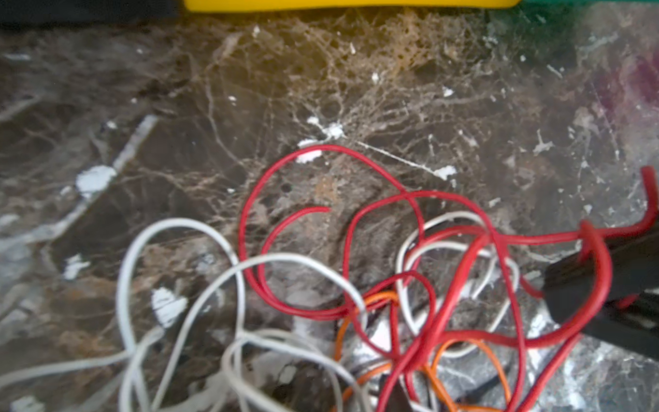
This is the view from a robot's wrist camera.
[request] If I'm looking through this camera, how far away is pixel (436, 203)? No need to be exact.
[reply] Roughly 5in
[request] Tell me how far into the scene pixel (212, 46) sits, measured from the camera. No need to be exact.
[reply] Roughly 4in
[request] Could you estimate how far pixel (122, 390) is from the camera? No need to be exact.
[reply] Roughly 4in
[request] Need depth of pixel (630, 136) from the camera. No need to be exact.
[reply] Roughly 7in
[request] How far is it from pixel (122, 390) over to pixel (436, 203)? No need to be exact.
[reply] Roughly 5in
